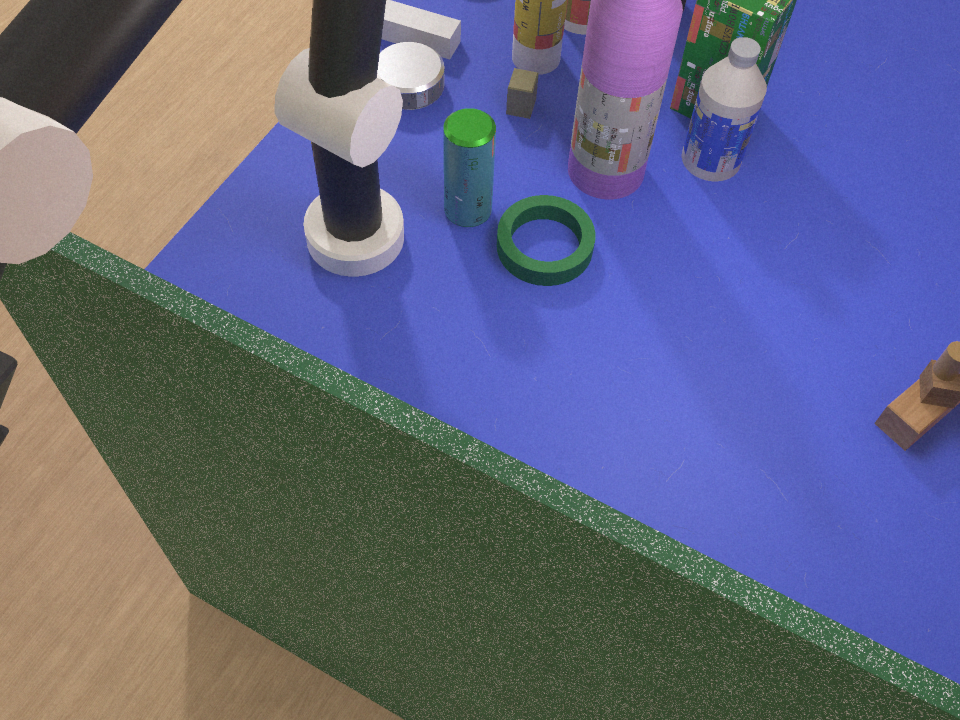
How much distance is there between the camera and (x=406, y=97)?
1.22m

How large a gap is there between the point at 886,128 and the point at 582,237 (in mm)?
420

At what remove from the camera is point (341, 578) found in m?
1.09

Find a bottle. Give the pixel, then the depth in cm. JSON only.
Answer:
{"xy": [725, 113], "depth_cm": 110.2}

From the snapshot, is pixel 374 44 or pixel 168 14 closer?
pixel 168 14

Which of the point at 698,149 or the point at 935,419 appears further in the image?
the point at 698,149

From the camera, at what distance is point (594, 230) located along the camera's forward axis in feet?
3.67

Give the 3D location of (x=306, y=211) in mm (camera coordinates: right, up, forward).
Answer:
(-185, 158, 1114)

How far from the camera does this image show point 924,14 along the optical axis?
1.35 m

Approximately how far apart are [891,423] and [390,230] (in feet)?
1.76

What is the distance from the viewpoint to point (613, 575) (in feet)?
2.35

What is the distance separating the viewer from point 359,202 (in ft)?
3.41

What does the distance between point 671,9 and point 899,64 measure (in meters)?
0.47

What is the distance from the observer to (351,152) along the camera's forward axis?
3.079ft

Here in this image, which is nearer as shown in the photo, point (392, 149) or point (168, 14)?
point (168, 14)

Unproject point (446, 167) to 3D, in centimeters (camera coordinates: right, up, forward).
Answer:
(-3.5, 19.9, 108.1)

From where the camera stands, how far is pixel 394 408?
0.72m

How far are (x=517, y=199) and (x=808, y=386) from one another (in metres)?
0.37
